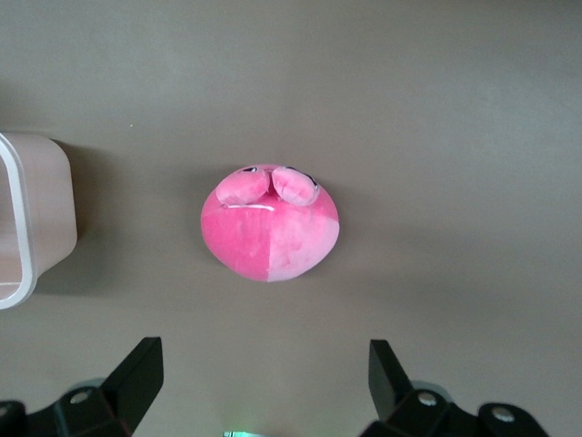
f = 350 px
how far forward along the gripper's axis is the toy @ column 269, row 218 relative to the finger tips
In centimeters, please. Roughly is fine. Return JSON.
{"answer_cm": 26}
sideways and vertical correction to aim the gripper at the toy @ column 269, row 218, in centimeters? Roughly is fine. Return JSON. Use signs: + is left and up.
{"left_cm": 1, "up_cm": 3}
